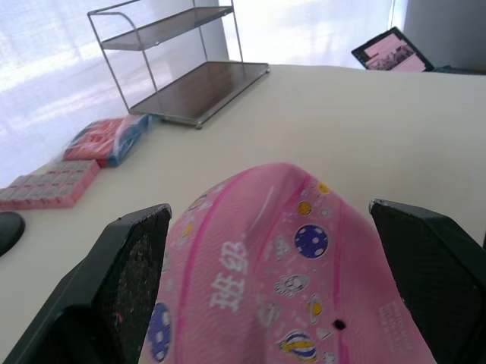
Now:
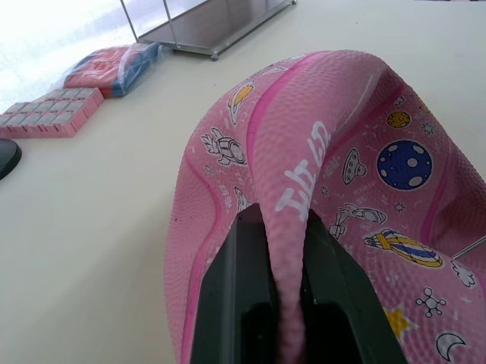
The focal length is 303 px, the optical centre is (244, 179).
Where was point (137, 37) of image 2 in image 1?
[129, 108]
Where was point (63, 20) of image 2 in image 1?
[62, 96]
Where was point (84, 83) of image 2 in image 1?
[82, 156]
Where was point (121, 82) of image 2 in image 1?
[116, 154]
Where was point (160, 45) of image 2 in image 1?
[150, 116]
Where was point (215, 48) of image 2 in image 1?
[199, 119]
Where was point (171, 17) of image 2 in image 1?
[158, 88]
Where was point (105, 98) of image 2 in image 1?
[101, 167]
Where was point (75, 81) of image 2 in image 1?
[74, 154]
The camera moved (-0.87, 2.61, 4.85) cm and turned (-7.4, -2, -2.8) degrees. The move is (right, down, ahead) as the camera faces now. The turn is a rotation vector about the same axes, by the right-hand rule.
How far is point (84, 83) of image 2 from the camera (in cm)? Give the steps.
In image 1: (82, 156)
Lens distortion: small
Corrected for the turn = (82, 156) rotated by (7.4, 2, 2.8) degrees = (95, 109)
Disparity in y = 109 - 83 = 26 px
Pixels from centre = 109 - 179 = -70 px
Depth = (focal length × move down - pixels from centre × move ahead) / disparity = (303 × 2.61 - (-70) × 4.85) / 26 = (790.83 - (-339.5)) / 26 = 1130.33 / 26 = 43.5 cm
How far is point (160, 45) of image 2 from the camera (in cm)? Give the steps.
In image 1: (150, 116)
Lens distortion: small
Corrected for the turn = (150, 116) rotated by (7.4, 2, 2.8) degrees = (162, 70)
Disparity in y = 70 - 45 = 25 px
Pixels from centre = 70 - 179 = -109 px
Depth = (focal length × move down - pixels from centre × move ahead) / disparity = (303 × 2.61 - (-109) × 4.85) / 25 = (790.83 - (-528.65)) / 25 = 1319.48 / 25 = 52.8 cm
